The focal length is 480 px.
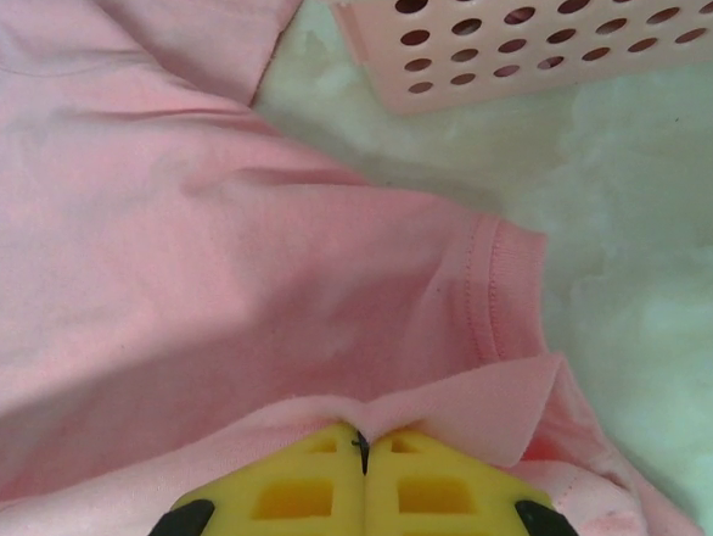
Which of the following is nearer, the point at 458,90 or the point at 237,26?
the point at 458,90

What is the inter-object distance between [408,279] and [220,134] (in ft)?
0.29

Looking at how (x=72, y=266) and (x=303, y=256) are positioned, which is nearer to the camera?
(x=303, y=256)

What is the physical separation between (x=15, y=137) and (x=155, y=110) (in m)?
0.08

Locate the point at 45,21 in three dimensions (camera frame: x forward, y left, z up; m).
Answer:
(0.229, 0.149, 0.118)

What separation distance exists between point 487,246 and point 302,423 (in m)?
0.08

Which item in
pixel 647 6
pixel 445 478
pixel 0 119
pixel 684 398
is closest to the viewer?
pixel 445 478

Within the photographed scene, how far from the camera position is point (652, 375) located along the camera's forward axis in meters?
0.16

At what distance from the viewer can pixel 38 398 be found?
197mm

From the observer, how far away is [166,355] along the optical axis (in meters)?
0.19

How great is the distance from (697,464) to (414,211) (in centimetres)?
12.3

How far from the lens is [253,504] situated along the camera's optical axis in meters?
0.06

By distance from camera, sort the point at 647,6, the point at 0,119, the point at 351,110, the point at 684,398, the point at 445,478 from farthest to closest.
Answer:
the point at 0,119 > the point at 351,110 > the point at 684,398 > the point at 647,6 > the point at 445,478

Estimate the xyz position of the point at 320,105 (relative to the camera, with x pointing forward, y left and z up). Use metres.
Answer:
(0.198, 0.015, 0.067)

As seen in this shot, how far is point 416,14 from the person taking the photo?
0.411 ft

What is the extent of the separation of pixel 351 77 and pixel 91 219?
0.12 m

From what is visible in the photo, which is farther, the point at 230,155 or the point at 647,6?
the point at 230,155

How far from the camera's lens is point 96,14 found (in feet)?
0.73

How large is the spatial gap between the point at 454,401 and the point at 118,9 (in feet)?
0.78

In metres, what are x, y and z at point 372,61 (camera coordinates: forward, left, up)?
(0.146, -0.005, 0.063)

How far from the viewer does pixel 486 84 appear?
0.551ft

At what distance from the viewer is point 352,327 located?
0.17 metres

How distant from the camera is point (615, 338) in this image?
0.16 m
